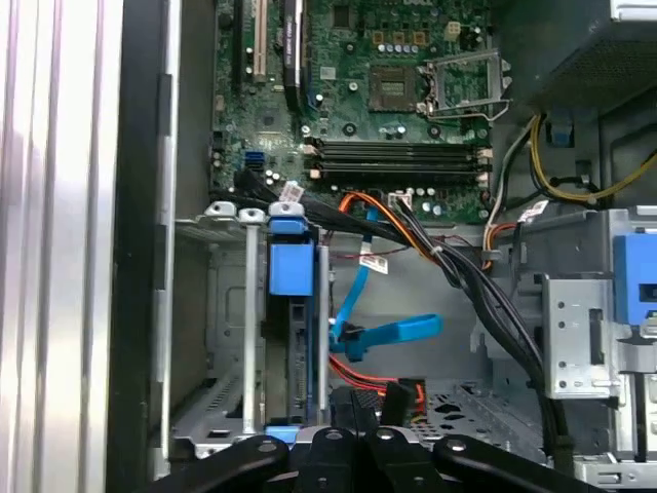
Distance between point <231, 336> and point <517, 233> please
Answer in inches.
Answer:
~9.7 inches
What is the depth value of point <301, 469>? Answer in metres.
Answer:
~0.095 metres
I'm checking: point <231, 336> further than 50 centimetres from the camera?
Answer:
No
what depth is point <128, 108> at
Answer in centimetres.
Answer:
~19.6 centimetres
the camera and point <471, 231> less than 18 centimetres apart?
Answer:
No
